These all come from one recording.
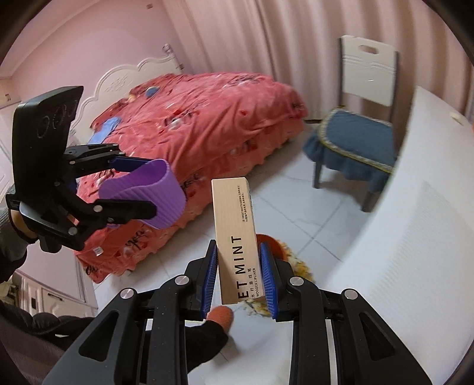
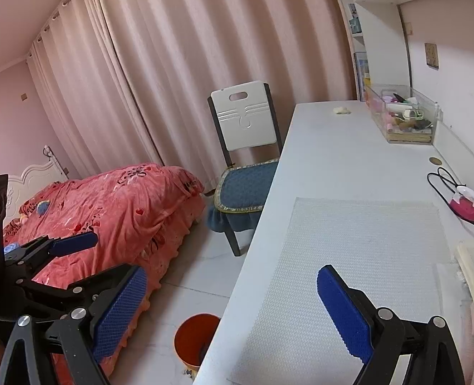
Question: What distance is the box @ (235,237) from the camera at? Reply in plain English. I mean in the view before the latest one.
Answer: Looking through the camera, the box @ (235,237) is about 4.7 inches away.

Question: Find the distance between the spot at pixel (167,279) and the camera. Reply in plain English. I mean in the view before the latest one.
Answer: The image puts the spot at pixel (167,279) at a depth of 39.5 inches.

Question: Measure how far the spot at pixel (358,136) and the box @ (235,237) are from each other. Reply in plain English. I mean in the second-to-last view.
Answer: The actual distance between the spot at pixel (358,136) and the box @ (235,237) is close to 35.6 inches.

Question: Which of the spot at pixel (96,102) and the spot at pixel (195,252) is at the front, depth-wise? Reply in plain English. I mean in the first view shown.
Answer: Weighing the spot at pixel (96,102) against the spot at pixel (195,252) for camera distance, the nearer is the spot at pixel (195,252).

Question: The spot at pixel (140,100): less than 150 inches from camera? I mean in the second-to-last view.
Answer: Yes

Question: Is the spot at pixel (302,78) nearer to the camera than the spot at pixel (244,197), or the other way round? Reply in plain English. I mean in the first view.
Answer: Measured from the camera, the closer of the spot at pixel (244,197) and the spot at pixel (302,78) is the spot at pixel (244,197).

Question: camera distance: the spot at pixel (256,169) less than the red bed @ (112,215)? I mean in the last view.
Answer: No

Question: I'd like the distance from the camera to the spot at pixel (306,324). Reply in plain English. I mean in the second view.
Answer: In camera coordinates, the spot at pixel (306,324) has a depth of 10.8 inches.

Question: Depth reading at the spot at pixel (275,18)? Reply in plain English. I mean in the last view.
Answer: The spot at pixel (275,18) has a depth from the camera of 37.6 inches.

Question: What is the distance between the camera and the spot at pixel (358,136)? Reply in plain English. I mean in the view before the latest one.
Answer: In camera coordinates, the spot at pixel (358,136) has a depth of 28.0 inches.

